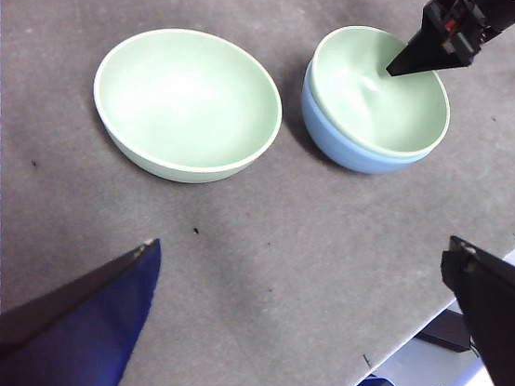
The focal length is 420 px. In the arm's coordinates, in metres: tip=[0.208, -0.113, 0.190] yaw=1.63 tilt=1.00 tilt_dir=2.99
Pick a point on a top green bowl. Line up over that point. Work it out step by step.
Top green bowl: at (395, 115)
Where the gripper would land: (217, 364)
Offset right in the image ≈ 0.152 m
Offset up in the image ≈ 0.237 m
Image right, in the arm's axes = (cos(yaw), sin(yaw)) = (cos(1.63), sin(1.63)) = (-0.059, 0.998)
Image up, in the arm's axes = (-sin(yaw), cos(yaw)) = (-0.998, -0.059)
Move = offset right · image right + offset up · image up = 0.152 · (-0.059, 0.998) + 0.237 · (-0.998, -0.059) = (-0.245, 0.138) m
New position = tip + move = (0.208, -0.113) + (-0.245, 0.138) = (-0.037, 0.025) m
Length of the move = √((-0.245)² + 0.138²) = 0.281 m
Already lined up (within 0.02 m)? 0.281 ≥ 0.02, so no
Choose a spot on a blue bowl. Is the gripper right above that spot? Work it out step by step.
Blue bowl: at (351, 156)
Where the gripper would land: (217, 364)
Offset right in the image ≈ 0.091 m
Offset up in the image ≈ 0.160 m
Image right, in the arm's axes = (cos(yaw), sin(yaw)) = (cos(1.63), sin(1.63)) = (-0.059, 0.998)
Image up, in the arm's axes = (-sin(yaw), cos(yaw)) = (-0.998, -0.059)
Move = offset right · image right + offset up · image up = 0.091 · (-0.059, 0.998) + 0.160 · (-0.998, -0.059) = (-0.165, 0.081) m
New position = tip + move = (0.208, -0.113) + (-0.165, 0.081) = (0.043, -0.032) m
Length of the move = √((-0.165)² + 0.081²) = 0.184 m
Lined up (within 0.02 m)? 0.184 ≥ 0.02, so no
